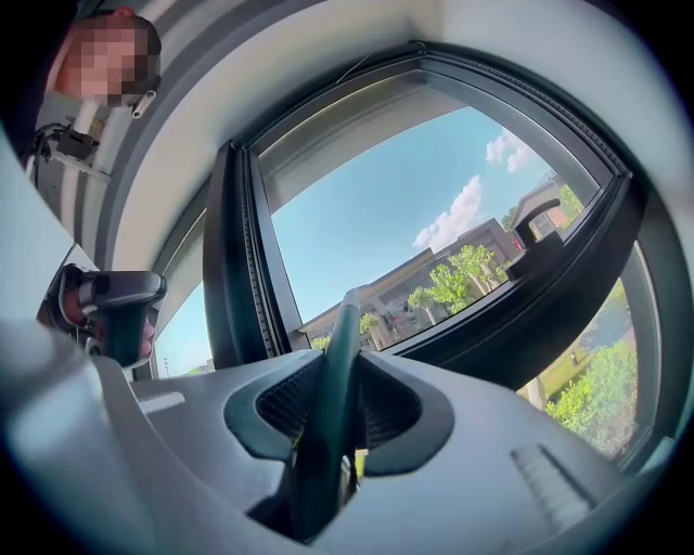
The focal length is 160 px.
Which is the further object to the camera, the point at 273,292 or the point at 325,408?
the point at 273,292

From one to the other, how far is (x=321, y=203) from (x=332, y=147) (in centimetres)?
22.0

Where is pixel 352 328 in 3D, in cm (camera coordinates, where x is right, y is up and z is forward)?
(0.4, -3.9, 11.9)

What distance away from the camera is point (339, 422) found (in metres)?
0.067

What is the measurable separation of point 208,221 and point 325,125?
53.8 cm

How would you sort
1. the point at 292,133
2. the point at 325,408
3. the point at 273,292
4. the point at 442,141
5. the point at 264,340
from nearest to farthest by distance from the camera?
the point at 325,408 < the point at 264,340 < the point at 273,292 < the point at 442,141 < the point at 292,133

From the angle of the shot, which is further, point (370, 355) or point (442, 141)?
point (442, 141)

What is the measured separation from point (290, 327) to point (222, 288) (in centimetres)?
12.5

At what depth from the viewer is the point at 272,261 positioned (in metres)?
0.301

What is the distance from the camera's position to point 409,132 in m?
0.406

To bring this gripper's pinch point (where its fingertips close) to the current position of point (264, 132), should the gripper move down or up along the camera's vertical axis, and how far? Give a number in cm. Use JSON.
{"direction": "up", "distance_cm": 53.7}

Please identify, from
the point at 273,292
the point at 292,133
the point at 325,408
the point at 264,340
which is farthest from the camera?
the point at 292,133

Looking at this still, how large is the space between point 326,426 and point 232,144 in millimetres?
757

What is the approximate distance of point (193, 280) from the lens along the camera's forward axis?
642 millimetres

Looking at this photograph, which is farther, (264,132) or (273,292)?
(264,132)

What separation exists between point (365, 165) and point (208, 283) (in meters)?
0.496

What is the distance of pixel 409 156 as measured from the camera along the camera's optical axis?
1.304 feet

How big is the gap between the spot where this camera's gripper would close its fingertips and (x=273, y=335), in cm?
15.0

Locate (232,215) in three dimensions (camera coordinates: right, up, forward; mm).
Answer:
(-247, 131, 303)

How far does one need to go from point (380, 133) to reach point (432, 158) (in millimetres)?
196

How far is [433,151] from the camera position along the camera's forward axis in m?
0.376

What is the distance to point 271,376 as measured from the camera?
0.198 feet

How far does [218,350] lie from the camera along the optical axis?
0.195 meters

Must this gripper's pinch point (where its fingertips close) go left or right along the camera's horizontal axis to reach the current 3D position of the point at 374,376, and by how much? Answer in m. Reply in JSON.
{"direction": "right", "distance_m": 0.022}

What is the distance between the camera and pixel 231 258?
256 mm

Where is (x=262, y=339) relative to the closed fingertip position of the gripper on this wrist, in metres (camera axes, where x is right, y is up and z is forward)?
(-0.107, -0.034, 0.094)

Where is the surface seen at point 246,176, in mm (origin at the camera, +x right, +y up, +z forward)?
(-277, 276, 373)
